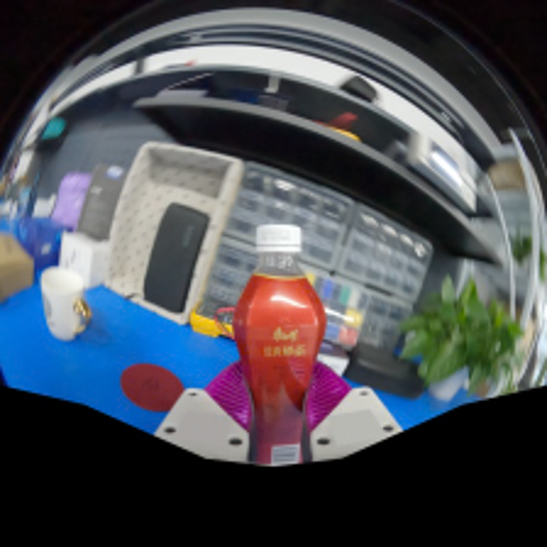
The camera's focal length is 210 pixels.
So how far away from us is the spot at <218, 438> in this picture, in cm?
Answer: ~5.8cm
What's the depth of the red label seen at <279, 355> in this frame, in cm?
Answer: ~9.4cm
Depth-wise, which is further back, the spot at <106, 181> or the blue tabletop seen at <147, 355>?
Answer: the spot at <106, 181>
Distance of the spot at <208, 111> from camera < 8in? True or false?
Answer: false
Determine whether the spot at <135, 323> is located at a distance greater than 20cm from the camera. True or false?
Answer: true
